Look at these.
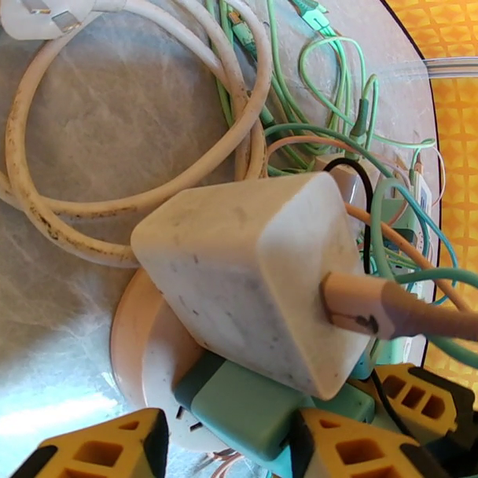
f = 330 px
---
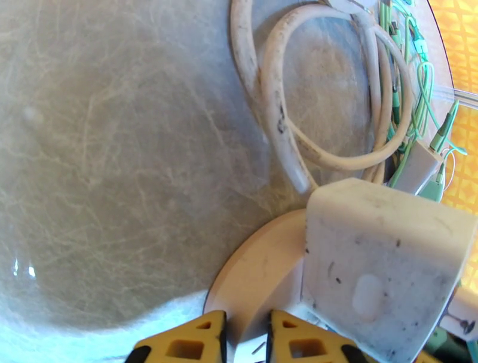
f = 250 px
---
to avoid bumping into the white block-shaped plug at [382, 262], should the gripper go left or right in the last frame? Left.
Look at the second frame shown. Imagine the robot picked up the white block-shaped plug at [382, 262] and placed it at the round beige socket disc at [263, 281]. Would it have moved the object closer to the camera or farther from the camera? Farther.
